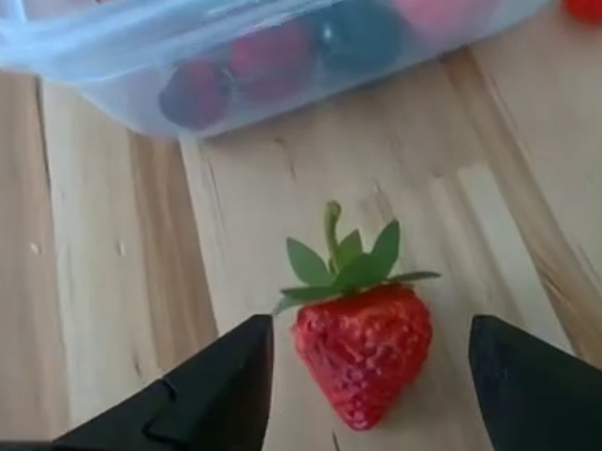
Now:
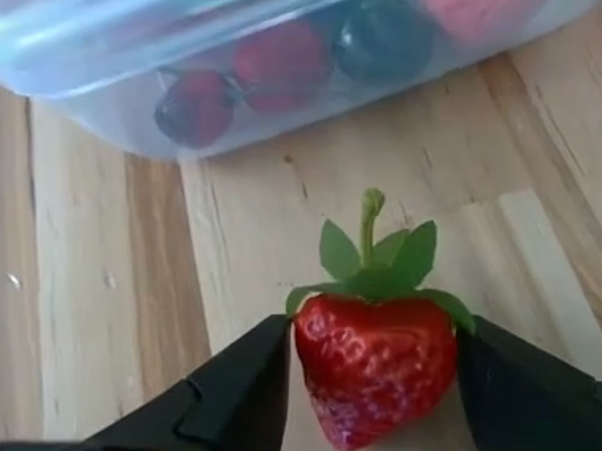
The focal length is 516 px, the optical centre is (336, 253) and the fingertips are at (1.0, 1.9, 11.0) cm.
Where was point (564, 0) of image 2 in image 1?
[515, 1]
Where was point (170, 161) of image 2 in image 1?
[172, 139]
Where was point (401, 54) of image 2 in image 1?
[374, 49]
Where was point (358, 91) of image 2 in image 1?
[337, 80]
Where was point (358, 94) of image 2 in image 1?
[337, 83]
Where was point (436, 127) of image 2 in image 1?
[405, 111]
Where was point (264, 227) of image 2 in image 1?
[257, 201]
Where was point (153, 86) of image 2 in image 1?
[156, 76]
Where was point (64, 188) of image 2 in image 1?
[75, 163]
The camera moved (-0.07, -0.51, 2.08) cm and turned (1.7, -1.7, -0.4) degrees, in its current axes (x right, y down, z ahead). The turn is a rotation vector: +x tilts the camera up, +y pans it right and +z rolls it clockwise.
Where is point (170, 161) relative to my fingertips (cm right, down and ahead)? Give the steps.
In image 1: (172, 139)
Lens distortion: small
With the camera's turn undone = (172, 139) rotated by (-1.7, 1.7, 0.4) degrees = (190, 155)
Disparity in x = 190 − 170 = 20 px
Pixels from centre = 190 − 336 = -146 px
Depth = (focal length × move right − pixels from centre × move ahead) / disparity = (516 × (-0.07) − (-146) × 2.08) / 20 = (-36.12 − (-303.68)) / 20 = 267.56 / 20 = 13.4 cm
Right of the camera = (x − centre x) × depth / focal length = (170 − 336) × 13.4 / 516 = -4.3 cm
Down from the camera = (y − centre y) × depth / focal length = (161 − 253) × 13.4 / 516 = -2.4 cm
Offset = (right, down, depth) − fingertips = (-4.3, -2.4, 13.4) − (1.0, 1.9, 11.0) = (-5.3, -4.3, 2.4) cm
Between the fingers? no
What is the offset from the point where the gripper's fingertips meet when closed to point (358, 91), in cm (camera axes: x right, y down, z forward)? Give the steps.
In image 1: (337, 80)
Lens distortion: small
With the camera's turn undone = (337, 80) rotated by (-1.7, 1.7, 0.4) degrees = (353, 97)
Disparity in y = 97 − 91 = 6 px, too small to triangulate
Depth ≈ 12.8 cm
Right of the camera = (x − centre x) × depth / focal length = (358 − 336) × 12.8 / 516 = 0.5 cm
Down from the camera = (y − centre y) × depth / focal length = (91 − 253) × 12.8 / 516 = -4.0 cm
Offset = (right, down, depth) − fingertips = (0.5, -4.0, 12.8) − (1.0, 1.9, 11.0) = (-0.5, -5.9, 1.8) cm
Between the fingers? no
